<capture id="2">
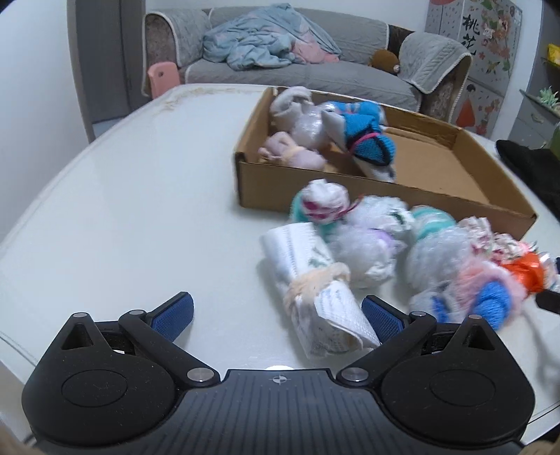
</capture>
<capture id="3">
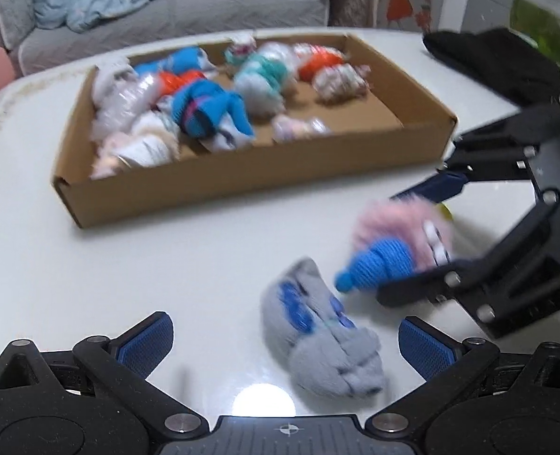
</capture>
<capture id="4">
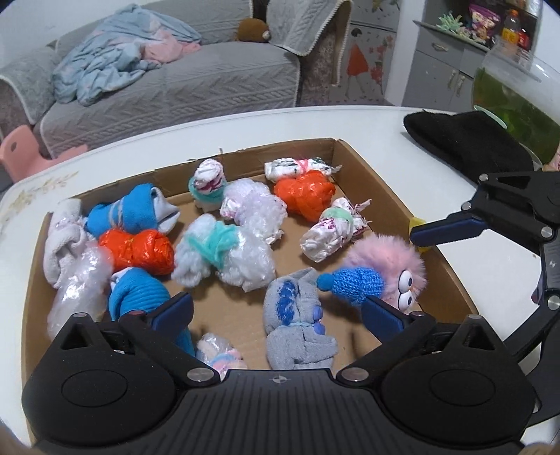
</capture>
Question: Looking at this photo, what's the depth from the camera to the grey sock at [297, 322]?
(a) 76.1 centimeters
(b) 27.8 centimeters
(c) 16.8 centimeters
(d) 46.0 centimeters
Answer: (c)

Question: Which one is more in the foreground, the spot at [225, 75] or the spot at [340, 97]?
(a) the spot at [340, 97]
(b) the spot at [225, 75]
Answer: (b)

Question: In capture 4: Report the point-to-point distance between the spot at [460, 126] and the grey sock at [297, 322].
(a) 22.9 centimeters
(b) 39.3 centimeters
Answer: (b)

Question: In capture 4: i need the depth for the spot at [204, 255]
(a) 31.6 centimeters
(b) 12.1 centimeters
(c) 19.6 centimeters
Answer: (c)

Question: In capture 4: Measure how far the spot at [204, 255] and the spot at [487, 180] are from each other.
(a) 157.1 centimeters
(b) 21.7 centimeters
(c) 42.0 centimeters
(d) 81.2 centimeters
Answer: (b)

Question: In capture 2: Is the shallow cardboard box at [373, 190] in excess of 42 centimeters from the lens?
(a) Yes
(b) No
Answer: (b)

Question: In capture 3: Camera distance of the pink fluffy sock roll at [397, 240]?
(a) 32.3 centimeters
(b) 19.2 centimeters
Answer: (b)

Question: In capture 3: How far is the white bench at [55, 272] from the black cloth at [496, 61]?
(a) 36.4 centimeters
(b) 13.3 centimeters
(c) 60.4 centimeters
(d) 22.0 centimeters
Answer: (c)

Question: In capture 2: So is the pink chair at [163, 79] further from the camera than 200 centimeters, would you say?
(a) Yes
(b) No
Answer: (b)

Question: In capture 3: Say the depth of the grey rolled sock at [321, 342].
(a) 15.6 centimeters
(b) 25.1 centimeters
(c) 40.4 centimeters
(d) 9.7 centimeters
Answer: (a)

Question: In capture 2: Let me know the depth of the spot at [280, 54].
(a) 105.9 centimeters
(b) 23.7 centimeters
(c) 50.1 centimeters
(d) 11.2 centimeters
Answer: (a)

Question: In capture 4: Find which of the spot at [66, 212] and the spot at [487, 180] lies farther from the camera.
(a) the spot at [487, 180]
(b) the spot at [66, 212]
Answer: (b)

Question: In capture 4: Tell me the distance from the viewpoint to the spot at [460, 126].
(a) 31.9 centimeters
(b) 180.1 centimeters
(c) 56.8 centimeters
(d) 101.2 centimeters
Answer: (a)

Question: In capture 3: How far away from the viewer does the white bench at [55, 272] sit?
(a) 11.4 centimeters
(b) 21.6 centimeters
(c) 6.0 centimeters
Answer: (b)

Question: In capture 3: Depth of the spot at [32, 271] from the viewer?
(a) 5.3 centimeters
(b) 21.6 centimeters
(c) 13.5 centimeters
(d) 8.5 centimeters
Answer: (b)

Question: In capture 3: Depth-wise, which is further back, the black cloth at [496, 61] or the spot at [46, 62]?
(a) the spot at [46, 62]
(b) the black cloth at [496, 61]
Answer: (a)

